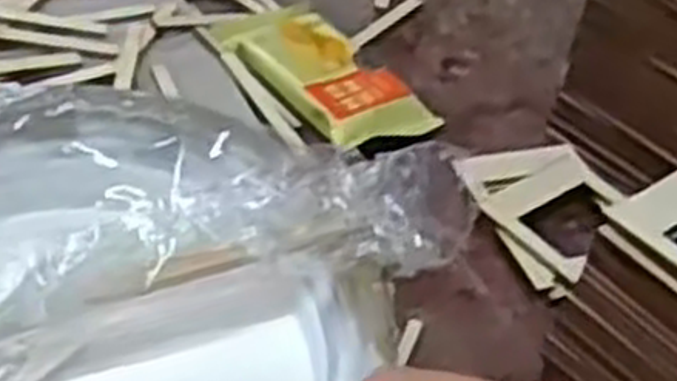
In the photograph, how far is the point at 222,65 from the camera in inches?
24.77

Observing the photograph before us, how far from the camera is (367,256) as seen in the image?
1.366ft

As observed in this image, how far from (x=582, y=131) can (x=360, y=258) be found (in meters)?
0.256

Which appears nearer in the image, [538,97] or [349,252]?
[349,252]

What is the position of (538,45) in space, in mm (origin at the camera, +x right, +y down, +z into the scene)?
(118, -85, 721)

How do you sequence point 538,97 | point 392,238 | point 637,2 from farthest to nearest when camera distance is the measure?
point 538,97 → point 637,2 → point 392,238

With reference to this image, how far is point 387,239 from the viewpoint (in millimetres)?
414

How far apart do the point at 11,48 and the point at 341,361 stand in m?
0.286

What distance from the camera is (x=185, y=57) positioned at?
625 millimetres

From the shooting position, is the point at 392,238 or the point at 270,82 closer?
the point at 392,238

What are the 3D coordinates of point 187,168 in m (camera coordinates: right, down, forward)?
(-0.056, -0.008, 0.446)

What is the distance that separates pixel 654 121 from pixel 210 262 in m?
0.294

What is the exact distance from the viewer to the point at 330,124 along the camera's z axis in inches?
24.05

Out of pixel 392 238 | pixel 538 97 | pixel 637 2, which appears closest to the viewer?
pixel 392 238

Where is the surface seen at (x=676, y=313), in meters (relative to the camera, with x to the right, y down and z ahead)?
(0.121, 0.044, 0.439)

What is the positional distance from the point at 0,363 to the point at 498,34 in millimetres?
427

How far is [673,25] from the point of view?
1.911 ft

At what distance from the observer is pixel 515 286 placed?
1.849 feet

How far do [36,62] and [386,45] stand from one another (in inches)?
8.24

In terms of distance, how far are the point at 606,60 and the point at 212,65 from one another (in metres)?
0.200

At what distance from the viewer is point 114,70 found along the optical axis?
0.592 metres

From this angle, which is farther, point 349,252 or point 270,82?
point 270,82

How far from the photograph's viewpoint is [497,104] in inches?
26.51
